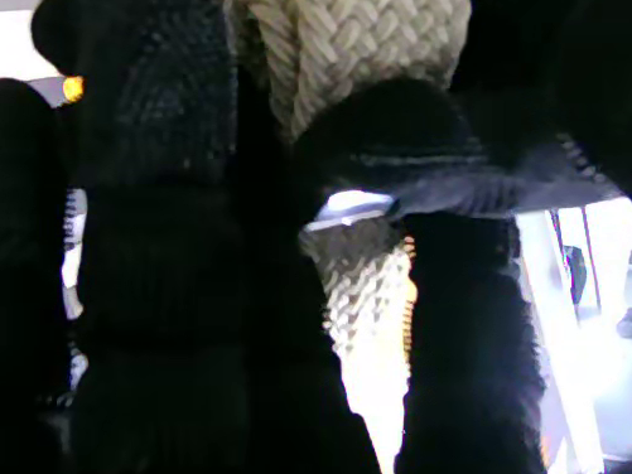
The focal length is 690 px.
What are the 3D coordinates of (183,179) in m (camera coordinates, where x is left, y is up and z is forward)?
(0.015, 0.007, 0.079)

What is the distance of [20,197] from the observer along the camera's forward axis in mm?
92

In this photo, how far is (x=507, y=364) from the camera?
0.424 feet

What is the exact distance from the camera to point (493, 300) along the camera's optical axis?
13.2 centimetres

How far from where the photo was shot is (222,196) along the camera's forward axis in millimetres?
84

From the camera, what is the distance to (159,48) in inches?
2.83

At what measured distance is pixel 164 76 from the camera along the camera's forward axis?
0.239ft

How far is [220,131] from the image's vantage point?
80 mm

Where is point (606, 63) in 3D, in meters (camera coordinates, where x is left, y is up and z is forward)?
(-0.031, 0.019, 0.075)

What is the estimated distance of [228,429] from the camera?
8.1cm

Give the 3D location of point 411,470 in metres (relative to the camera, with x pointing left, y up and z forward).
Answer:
(-0.016, -0.038, 0.121)

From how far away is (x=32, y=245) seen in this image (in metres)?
0.09
